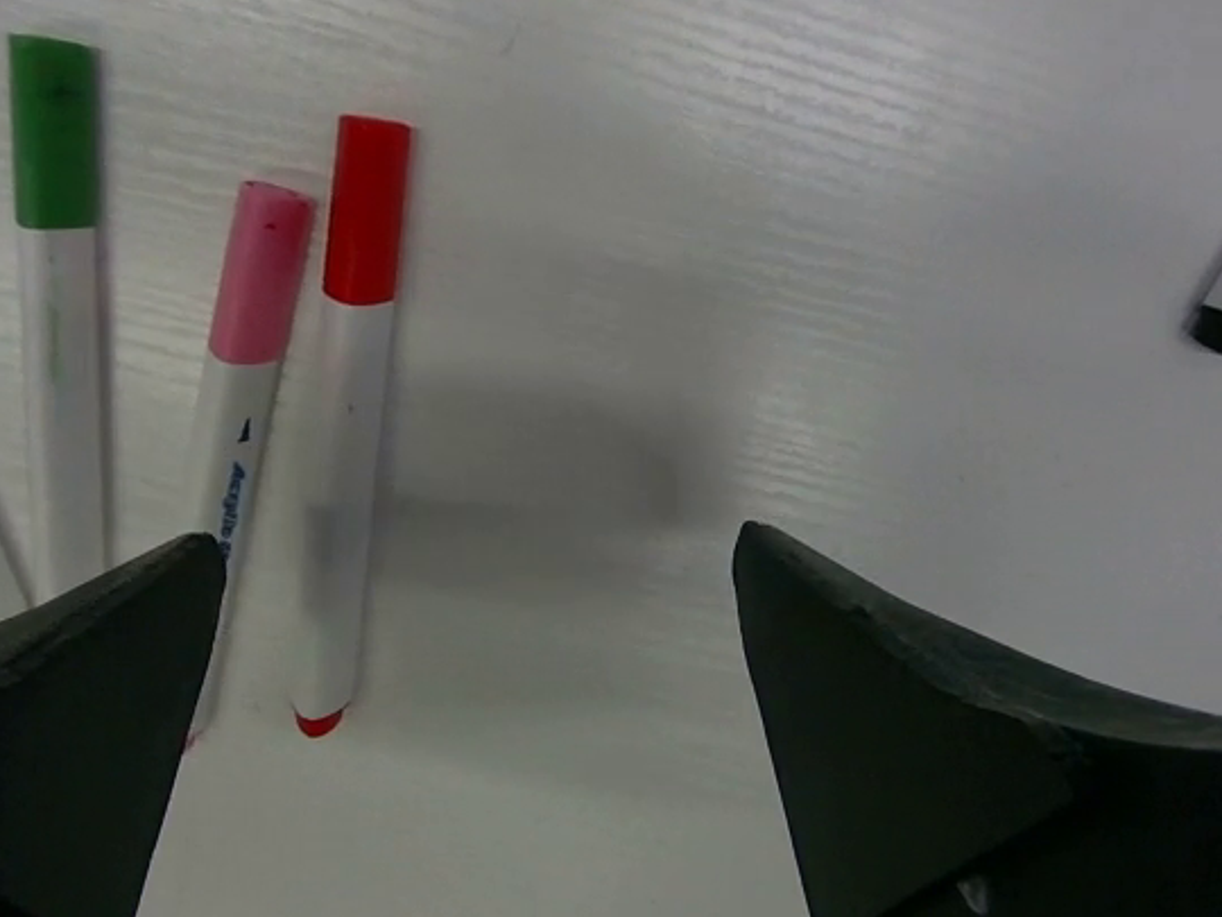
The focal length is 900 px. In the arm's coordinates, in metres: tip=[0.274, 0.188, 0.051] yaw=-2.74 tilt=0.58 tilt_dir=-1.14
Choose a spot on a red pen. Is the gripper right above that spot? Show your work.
Red pen: pixel (338, 496)
Spot straight below the gripper: (483, 491)
Offset right in the picture ≈ -0.028 m
Offset up in the picture ≈ 0.000 m
Picture right, in the arm's axes = (cos(yaw), sin(yaw)) = (cos(-2.74), sin(-2.74)) = (-0.920, -0.391)
Picture up, in the arm's axes = (-sin(yaw), cos(yaw)) = (0.391, -0.920)
Move = offset right × picture right + offset up × picture up = -0.028 × (-0.920, -0.391) + 0.000 × (0.391, -0.920) = (0.026, 0.011) m
New position = tip + move = (0.274, 0.188) + (0.026, 0.011) = (0.300, 0.199) m
Length of the move = √(0.026² + 0.011²) = 0.028 m
Lined up (within 0.02 m)? 0.028 ≥ 0.02, so no
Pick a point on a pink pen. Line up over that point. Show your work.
Pink pen: pixel (243, 417)
Spot straight below the gripper: (483, 491)
Offset right in the picture ≈ -0.045 m
Offset up in the picture ≈ 0.017 m
Picture right, in the arm's axes = (cos(yaw), sin(yaw)) = (cos(-2.74), sin(-2.74)) = (-0.920, -0.391)
Picture up, in the arm's axes = (-sin(yaw), cos(yaw)) = (0.391, -0.920)
Move = offset right × picture right + offset up × picture up = -0.045 × (-0.920, -0.391) + 0.017 × (0.391, -0.920) = (0.048, 0.002) m
New position = tip + move = (0.274, 0.188) + (0.048, 0.002) = (0.322, 0.190) m
Length of the move = √(0.048² + 0.002²) = 0.048 m
Lined up before the move (within 0.02 m)? 0.048 ≥ 0.02, so no
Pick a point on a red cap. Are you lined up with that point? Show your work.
Red cap: pixel (365, 211)
Spot straight below the gripper: (483, 491)
Offset right in the picture ≈ -0.018 m
Offset up in the picture ≈ 0.054 m
Picture right, in the arm's axes = (cos(yaw), sin(yaw)) = (cos(-2.74), sin(-2.74)) = (-0.920, -0.391)
Picture up, in the arm's axes = (-sin(yaw), cos(yaw)) = (0.391, -0.920)
Move = offset right × picture right + offset up × picture up = -0.018 × (-0.920, -0.391) + 0.054 × (0.391, -0.920) = (0.038, -0.043) m
New position = tip + move = (0.274, 0.188) + (0.038, -0.043) = (0.312, 0.145) m
Length of the move = √(0.038² + (-0.043)²) = 0.057 m
Lined up (within 0.02 m)? 0.057 ≥ 0.02, so no
